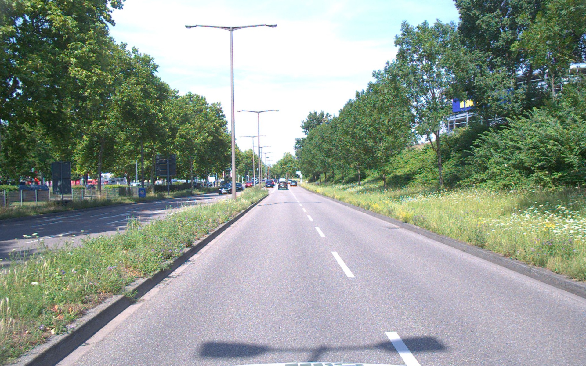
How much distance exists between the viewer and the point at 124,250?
25.1ft

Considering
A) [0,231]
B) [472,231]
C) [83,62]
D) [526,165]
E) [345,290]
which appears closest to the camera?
[345,290]

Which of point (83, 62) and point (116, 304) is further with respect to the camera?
point (83, 62)

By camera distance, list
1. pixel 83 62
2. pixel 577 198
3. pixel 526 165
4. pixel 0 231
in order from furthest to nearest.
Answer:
pixel 83 62 > pixel 526 165 > pixel 0 231 > pixel 577 198

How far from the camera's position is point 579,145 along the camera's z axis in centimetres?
1852

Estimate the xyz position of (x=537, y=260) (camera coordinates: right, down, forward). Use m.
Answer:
(4.07, 1.31, 8.38)

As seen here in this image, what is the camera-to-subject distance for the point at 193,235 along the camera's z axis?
10.4m

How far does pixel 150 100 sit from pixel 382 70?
821 inches

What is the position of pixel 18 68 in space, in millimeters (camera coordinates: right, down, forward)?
(-12546, -4772, 22143)

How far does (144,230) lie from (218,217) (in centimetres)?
546

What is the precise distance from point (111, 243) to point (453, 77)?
21167mm

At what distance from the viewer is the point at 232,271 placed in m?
8.45

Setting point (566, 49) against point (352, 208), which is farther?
point (352, 208)

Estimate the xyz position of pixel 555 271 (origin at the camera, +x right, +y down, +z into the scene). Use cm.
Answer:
(403, 136, 770)

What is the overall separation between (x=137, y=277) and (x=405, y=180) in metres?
39.4

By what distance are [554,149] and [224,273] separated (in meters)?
15.5

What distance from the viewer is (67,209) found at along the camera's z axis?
29.5 m

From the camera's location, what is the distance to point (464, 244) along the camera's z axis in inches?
448

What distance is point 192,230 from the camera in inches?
475

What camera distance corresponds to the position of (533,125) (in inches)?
899

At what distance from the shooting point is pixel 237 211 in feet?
71.2

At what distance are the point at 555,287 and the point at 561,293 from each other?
52 centimetres

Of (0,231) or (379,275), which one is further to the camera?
(0,231)
